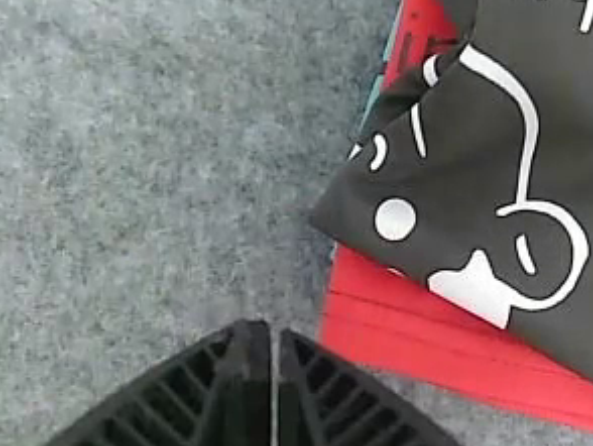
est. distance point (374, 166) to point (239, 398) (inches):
4.3
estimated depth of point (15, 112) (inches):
9.9
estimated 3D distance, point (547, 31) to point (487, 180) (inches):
1.6
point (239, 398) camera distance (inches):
4.9
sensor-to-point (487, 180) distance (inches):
8.9
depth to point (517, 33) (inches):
8.0
